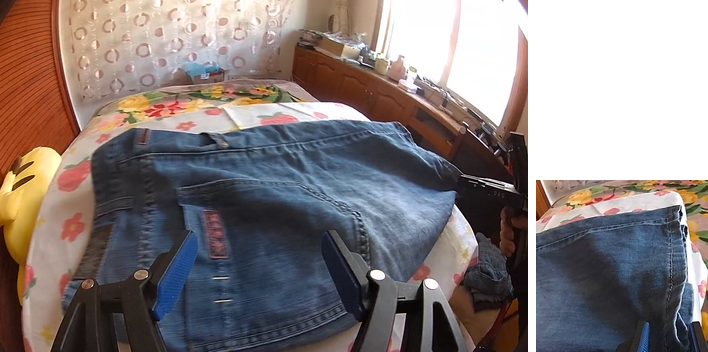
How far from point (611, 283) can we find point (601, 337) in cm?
6.2

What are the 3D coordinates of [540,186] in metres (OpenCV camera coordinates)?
(-1.114, -1.029, 2.266)

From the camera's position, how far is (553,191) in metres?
2.35

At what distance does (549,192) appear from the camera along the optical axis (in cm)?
236.6

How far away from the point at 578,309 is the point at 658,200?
28.8 centimetres

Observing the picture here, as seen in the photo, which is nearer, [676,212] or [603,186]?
[676,212]

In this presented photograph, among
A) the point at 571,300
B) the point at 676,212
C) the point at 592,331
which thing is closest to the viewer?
the point at 592,331

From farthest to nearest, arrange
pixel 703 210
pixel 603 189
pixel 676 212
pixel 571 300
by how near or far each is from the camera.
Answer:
pixel 603 189, pixel 703 210, pixel 676 212, pixel 571 300

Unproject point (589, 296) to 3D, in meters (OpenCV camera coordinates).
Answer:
(-0.036, 0.033, 0.213)

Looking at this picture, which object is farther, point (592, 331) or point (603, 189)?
point (603, 189)

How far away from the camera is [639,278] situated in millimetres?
191

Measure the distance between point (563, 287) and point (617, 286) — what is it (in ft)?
0.28

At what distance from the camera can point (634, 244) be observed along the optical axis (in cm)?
23.3

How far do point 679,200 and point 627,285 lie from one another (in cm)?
25.7

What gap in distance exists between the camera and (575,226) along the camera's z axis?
31.8 centimetres

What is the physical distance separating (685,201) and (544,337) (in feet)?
3.17

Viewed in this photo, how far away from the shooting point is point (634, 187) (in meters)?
1.29

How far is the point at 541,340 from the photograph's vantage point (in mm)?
184

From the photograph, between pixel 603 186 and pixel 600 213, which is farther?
pixel 603 186

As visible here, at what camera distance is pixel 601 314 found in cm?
18.7

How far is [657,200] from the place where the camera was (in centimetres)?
39.3

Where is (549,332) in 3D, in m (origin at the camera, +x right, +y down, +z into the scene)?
(-0.079, 0.067, 0.188)

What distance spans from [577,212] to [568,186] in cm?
206.7
